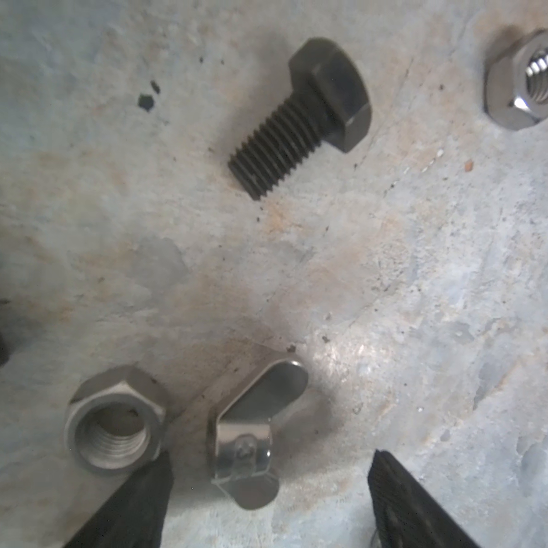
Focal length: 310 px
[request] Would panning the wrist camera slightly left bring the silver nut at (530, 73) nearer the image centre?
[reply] no
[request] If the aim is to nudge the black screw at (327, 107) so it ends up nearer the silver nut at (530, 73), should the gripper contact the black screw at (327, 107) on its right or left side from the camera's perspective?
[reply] left
